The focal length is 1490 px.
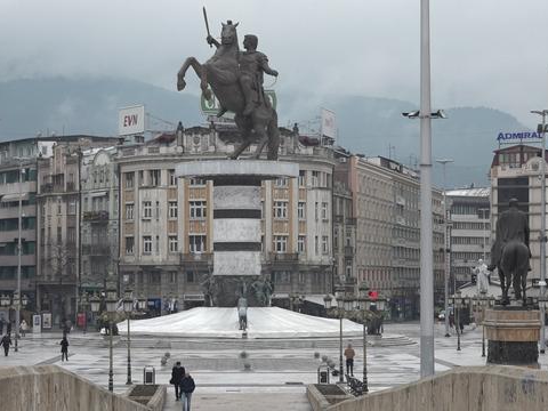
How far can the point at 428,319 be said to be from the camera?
33.3 metres

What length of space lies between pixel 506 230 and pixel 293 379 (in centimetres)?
2541

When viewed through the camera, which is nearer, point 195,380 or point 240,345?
point 195,380

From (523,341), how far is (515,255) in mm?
2359

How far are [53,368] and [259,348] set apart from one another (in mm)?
58232

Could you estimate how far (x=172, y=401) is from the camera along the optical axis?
52151 mm

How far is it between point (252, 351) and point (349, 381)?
26.7m

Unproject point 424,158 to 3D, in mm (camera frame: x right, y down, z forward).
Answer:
(3325, -1049, 32911)

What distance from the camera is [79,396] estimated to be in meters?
23.9

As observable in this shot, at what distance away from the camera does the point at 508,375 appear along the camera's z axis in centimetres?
1779

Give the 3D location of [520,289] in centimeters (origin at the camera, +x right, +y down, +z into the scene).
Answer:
(627, 214, 3788)

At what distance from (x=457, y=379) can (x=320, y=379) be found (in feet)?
118

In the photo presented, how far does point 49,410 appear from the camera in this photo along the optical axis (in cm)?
2071

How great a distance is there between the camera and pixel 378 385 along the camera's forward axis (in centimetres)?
5807

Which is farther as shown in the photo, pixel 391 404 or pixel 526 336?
pixel 526 336

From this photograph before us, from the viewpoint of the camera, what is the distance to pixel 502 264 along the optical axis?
38.4 meters

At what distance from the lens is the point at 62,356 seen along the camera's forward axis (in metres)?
78.4

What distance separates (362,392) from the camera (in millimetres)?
48192

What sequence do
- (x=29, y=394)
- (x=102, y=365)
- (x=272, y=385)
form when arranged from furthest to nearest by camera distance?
(x=102, y=365) → (x=272, y=385) → (x=29, y=394)

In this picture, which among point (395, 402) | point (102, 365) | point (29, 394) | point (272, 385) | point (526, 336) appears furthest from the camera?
point (102, 365)

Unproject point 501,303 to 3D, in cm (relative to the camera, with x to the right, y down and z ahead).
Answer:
(585, 251, 3820)

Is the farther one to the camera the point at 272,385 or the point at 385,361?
the point at 385,361

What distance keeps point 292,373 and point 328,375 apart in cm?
1026
